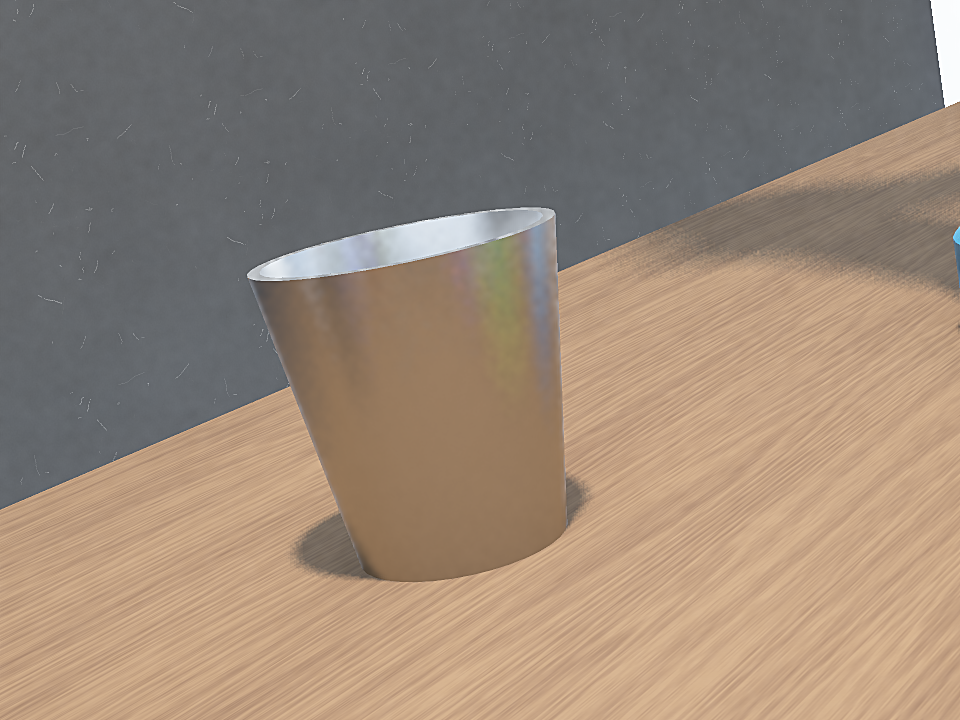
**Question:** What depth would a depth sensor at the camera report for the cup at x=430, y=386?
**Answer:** 13.6 inches

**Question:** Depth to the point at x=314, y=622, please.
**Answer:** 13.9 inches

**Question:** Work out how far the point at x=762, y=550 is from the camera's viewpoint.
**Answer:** 13.4 inches

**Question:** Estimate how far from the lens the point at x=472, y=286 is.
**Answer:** 13.5 inches

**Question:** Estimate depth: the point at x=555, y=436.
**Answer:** 14.6 inches

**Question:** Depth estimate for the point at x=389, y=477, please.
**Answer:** 14.0 inches

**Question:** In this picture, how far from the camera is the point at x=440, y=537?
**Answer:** 14.1 inches

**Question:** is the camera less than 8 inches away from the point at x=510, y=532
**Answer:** no

